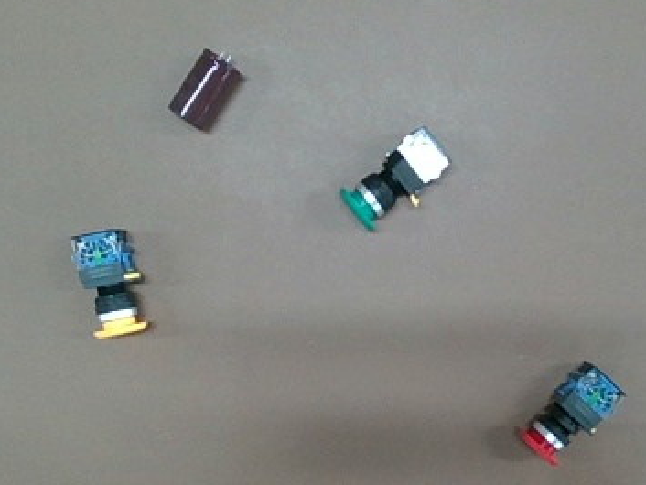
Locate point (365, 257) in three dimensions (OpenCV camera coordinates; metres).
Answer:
(0.033, 0.012, 0.543)

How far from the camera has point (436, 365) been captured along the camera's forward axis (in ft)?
1.78

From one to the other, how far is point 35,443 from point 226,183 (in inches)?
10.29

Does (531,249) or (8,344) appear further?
(8,344)

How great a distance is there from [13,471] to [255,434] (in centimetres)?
20.1

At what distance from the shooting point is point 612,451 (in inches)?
21.07

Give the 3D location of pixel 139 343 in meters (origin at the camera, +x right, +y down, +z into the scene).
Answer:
(-0.143, 0.080, 0.561)

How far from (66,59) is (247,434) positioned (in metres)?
0.32

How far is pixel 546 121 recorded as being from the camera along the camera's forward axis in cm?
52.7

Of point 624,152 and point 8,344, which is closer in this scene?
point 624,152

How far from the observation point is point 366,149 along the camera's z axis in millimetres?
538

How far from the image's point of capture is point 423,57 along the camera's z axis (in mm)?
531

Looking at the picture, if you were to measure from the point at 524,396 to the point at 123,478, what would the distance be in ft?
1.08

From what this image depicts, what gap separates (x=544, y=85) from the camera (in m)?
0.53

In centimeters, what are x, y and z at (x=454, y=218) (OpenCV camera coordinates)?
(10.0, -1.7, 53.6)

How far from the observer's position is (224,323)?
1.819 ft

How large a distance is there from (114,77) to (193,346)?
210 mm

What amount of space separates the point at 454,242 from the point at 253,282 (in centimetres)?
15.7

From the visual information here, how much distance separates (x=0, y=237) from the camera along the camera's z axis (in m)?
0.56

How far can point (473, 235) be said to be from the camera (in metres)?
0.54
